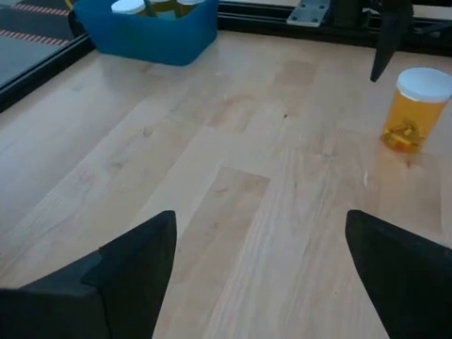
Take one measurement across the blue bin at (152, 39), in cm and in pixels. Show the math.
Physical size ≈ 19.1 cm
Opposite edges: (88, 32), (217, 32)
Size in pixels = 217 − 88 = 129 px
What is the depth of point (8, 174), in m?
0.30
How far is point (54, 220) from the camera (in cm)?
26.0
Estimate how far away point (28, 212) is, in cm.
26.8
